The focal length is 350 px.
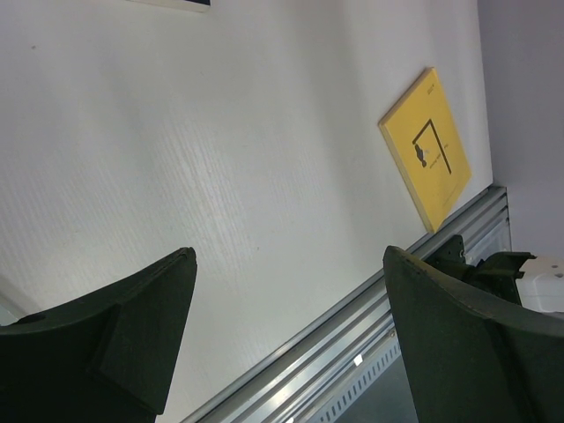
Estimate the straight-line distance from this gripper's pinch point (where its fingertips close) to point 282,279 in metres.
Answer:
0.259

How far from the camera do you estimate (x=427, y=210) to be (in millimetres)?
551

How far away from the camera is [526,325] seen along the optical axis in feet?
0.212

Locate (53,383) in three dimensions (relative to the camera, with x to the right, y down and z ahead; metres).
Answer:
(-0.043, 0.031, 0.062)

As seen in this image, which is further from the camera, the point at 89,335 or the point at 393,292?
the point at 393,292

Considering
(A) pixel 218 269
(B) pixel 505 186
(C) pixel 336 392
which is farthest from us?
(B) pixel 505 186

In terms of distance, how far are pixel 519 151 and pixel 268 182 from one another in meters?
0.592

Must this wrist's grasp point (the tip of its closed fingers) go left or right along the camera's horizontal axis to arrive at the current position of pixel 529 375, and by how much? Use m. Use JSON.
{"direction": "right", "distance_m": 0.040}

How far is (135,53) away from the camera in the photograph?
0.285 metres

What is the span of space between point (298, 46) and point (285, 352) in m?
0.359

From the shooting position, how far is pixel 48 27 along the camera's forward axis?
9.82 inches

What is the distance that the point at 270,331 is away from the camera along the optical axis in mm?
398

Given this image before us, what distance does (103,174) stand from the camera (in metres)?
0.280

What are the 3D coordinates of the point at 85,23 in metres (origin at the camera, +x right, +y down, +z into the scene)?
(-0.155, -0.146, 0.262)

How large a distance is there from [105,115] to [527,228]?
833 mm

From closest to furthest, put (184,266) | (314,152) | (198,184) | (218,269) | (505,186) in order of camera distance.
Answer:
(184,266) < (198,184) < (218,269) < (314,152) < (505,186)

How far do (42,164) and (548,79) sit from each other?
2.504ft

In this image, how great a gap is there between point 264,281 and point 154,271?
0.929 feet

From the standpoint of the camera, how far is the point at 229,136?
0.344m

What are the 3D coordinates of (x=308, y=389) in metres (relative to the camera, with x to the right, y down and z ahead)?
(0.029, 0.231, 0.444)

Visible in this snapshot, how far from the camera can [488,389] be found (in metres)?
0.070

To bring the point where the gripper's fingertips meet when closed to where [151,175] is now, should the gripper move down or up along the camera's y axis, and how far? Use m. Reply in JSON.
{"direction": "up", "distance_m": 0.051}

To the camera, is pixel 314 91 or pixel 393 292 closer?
pixel 393 292

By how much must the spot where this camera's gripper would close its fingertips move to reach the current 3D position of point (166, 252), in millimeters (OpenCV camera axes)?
(-112, 18, 167)

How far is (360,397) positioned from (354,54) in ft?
1.580

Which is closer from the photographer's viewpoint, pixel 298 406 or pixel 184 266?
pixel 184 266

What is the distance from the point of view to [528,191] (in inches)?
28.11
